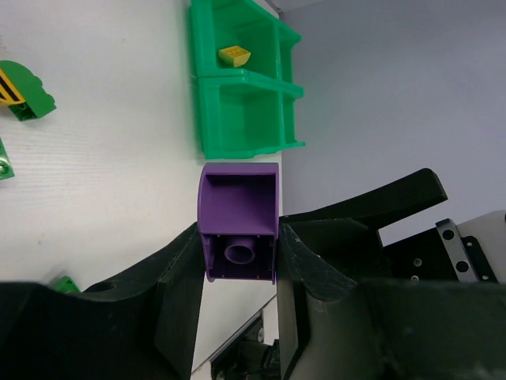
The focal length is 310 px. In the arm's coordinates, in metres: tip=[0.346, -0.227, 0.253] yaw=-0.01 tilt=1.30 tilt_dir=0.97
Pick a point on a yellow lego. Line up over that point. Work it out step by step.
Yellow lego: at (234, 55)
Going straight down, the gripper lands: left of the picture
Gap right in the picture ≈ 0.309 m
Gap up in the picture ≈ 0.266 m
Picture right, in the arm's axes = (cos(yaw), sin(yaw)) = (cos(-0.01), sin(-0.01)) = (1.000, -0.010)
Picture up, in the arm's axes = (-sin(yaw), cos(yaw)) = (0.010, 1.000)
Move = gap right · picture right + gap up · picture up = 0.309 · (1.000, -0.010) + 0.266 · (0.010, 1.000) = (0.312, 0.263) m
New position = tip + move = (0.346, -0.227) + (0.312, 0.263) = (0.658, 0.036) m
Distance to move = √(0.312² + 0.263²) = 0.408 m
Lined up before moving (within 0.02 m)? 0.408 ≥ 0.02, so no
